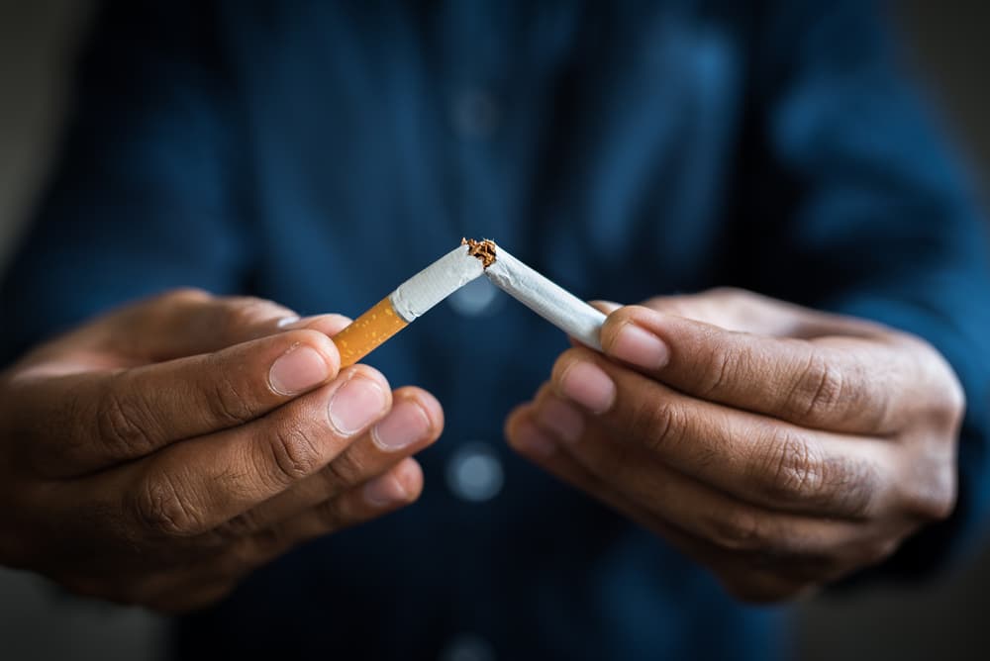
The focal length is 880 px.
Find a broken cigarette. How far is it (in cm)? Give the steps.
Position in the image: (457, 278)
Edge pixels: (333, 337), (600, 312)
Apparent size = √((600 - 333)² + (337 - 312)²) = 268 px
Physical size ≈ 6.5 cm
Depth = focal length · physical size / apparent size = 880 · 6.5 / 268 = 21.3 cm
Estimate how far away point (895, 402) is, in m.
0.23
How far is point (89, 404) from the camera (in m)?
0.21
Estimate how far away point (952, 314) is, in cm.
27.5
